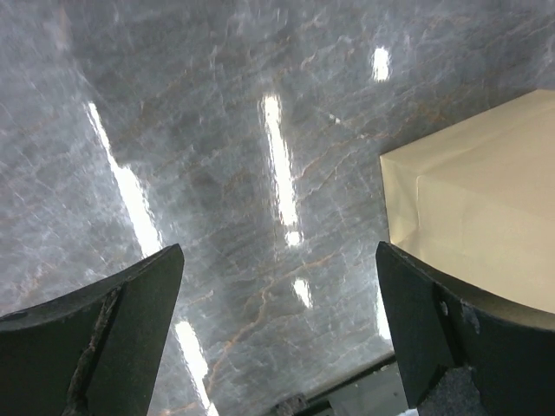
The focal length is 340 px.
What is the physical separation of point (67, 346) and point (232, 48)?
0.22 metres

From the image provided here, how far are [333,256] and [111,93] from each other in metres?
0.24

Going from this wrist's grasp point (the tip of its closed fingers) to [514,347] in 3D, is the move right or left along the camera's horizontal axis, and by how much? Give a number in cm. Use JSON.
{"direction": "right", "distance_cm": 4.4}

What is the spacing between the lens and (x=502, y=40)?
1.066ft

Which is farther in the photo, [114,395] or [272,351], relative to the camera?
[272,351]

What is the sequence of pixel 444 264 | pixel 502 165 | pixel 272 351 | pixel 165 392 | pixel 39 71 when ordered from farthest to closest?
1. pixel 272 351
2. pixel 165 392
3. pixel 444 264
4. pixel 502 165
5. pixel 39 71

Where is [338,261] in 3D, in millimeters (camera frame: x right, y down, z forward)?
(58, 54, 352)

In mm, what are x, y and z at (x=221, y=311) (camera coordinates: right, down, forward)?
(-58, 97, 322)

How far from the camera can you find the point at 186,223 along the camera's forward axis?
276mm

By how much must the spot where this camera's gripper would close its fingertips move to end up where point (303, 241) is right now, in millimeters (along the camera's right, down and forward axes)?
(21, 12, 177)

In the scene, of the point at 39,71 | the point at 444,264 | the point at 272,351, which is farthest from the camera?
the point at 272,351

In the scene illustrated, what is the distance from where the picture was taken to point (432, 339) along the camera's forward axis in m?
0.09

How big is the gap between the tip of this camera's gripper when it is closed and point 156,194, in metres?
0.15

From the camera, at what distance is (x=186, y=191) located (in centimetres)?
26.6

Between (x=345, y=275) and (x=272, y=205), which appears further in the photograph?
(x=345, y=275)

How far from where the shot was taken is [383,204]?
347mm

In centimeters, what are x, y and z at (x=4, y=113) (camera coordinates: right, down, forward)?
(-17.1, -5.8, 20.6)

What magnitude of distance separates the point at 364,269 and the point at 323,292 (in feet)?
0.17

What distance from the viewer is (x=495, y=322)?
0.222ft

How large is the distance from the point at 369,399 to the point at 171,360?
293mm

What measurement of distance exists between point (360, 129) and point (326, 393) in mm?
329

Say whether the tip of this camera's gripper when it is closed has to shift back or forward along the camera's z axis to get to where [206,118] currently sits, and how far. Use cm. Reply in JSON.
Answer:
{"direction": "forward", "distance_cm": 10.2}

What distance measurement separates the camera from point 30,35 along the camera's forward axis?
198 millimetres

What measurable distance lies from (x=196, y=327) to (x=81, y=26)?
0.25m

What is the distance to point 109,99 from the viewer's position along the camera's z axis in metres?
0.22

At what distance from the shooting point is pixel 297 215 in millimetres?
313

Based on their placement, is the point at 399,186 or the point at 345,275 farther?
the point at 345,275
